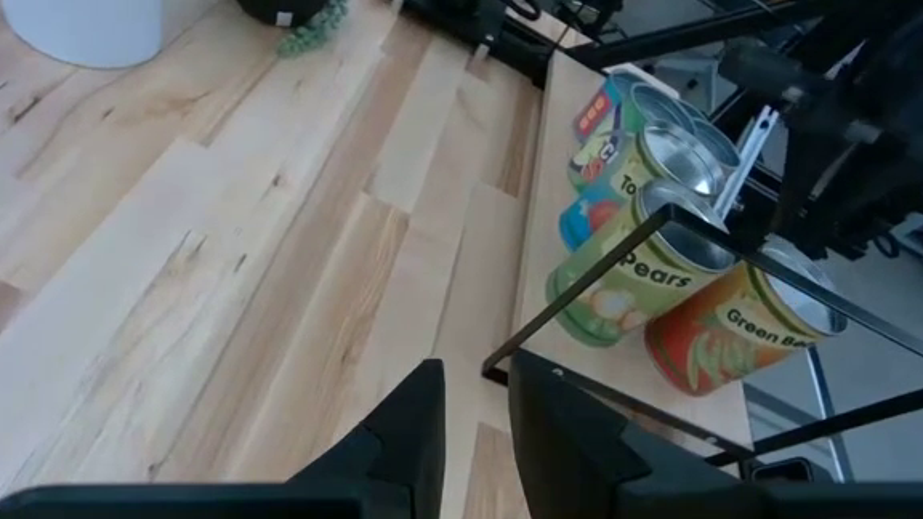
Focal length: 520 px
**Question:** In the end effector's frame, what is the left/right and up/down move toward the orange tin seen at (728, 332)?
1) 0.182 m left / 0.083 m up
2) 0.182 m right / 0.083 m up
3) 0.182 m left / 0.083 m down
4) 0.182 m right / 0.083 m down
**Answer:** 4

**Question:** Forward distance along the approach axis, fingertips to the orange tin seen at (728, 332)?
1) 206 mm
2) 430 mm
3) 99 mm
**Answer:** 1

